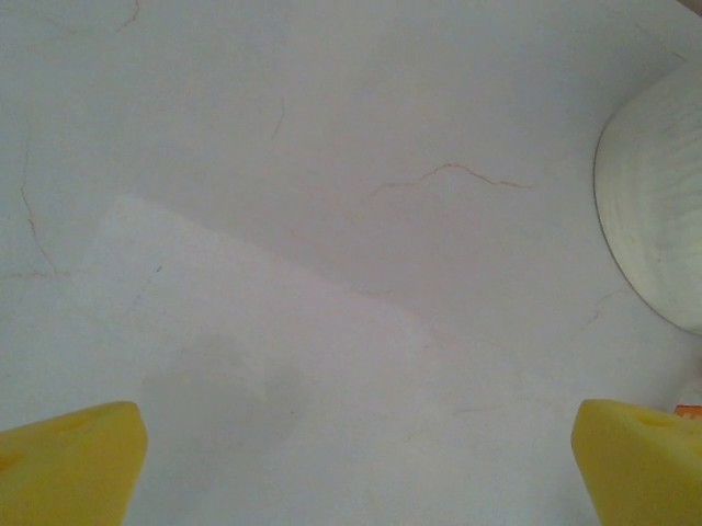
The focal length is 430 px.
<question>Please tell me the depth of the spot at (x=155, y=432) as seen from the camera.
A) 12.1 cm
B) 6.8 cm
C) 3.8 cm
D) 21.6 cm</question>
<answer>D</answer>
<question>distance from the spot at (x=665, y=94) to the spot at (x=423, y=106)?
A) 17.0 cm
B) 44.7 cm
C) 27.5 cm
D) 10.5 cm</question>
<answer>A</answer>
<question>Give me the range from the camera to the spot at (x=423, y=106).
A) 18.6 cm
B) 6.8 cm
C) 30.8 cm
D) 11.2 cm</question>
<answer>C</answer>
